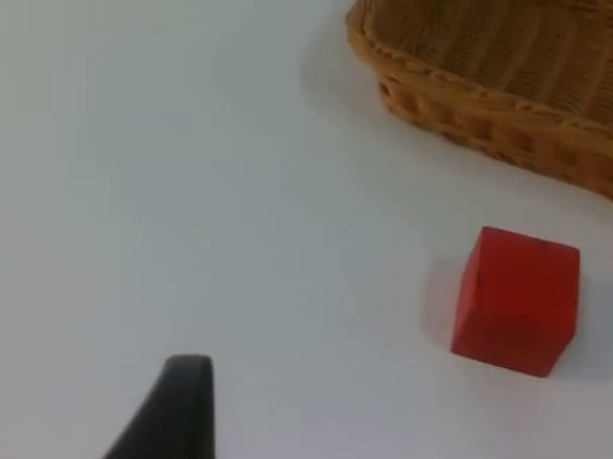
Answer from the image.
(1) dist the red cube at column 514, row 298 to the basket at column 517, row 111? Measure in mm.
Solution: 109 mm
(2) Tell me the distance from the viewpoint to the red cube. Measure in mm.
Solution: 411 mm
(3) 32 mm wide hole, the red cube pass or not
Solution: No
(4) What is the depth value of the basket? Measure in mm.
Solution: 465 mm
